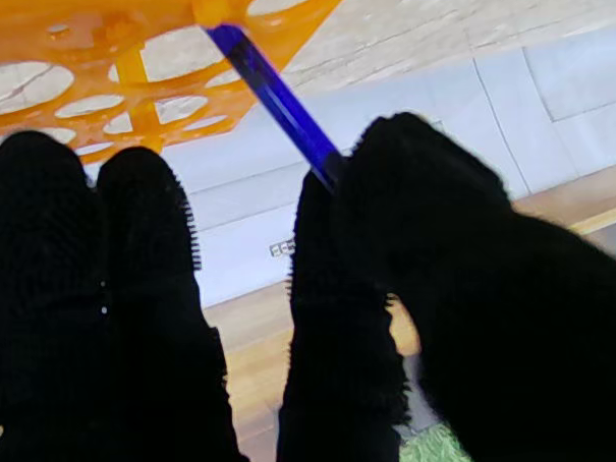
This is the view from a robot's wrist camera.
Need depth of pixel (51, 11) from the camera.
0.078 m
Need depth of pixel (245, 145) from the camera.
0.387 m
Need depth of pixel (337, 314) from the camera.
0.117 m
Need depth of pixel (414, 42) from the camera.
0.360 m
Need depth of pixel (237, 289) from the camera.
0.371 m
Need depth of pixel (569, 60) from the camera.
0.530 m
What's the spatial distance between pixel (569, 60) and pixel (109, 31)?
0.514 m
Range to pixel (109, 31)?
0.090 m
